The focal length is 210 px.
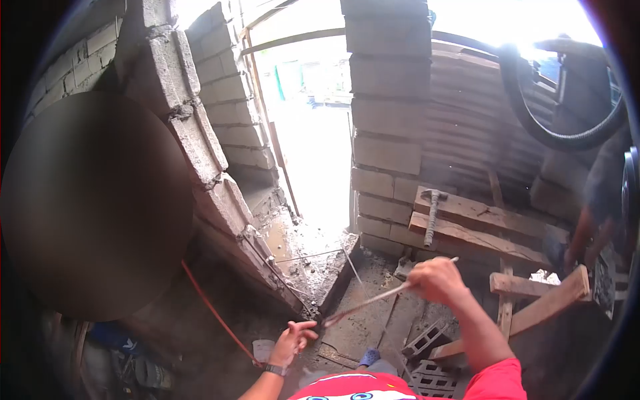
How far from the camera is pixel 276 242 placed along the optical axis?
1.64 metres

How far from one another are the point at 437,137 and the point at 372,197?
1.922 feet

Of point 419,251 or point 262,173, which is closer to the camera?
point 419,251

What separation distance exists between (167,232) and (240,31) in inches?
51.99

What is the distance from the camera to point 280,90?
19.133ft

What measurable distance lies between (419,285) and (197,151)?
600 millimetres

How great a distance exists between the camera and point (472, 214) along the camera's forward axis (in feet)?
2.29

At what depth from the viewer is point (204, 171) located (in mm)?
444

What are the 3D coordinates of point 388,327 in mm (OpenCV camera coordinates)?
(439, 907, 1207)

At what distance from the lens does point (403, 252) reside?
1585 millimetres

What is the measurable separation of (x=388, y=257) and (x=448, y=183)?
883mm

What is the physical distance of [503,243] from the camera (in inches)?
22.82

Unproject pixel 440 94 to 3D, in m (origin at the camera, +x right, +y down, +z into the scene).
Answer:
(0.567, -0.527, 0.801)

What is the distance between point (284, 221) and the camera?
5.921 ft

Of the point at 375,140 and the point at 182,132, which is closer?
the point at 182,132

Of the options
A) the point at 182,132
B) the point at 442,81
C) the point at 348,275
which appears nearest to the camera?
the point at 182,132

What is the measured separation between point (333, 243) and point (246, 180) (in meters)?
1.04

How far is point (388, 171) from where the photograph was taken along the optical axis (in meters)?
1.14

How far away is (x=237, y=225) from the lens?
1.982 feet

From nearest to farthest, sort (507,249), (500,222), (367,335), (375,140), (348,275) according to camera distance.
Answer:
(507,249) → (500,222) → (375,140) → (367,335) → (348,275)

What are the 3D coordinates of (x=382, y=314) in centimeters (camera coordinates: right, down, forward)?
(41.6, 84.1, 130.9)

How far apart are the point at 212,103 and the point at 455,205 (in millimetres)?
1820
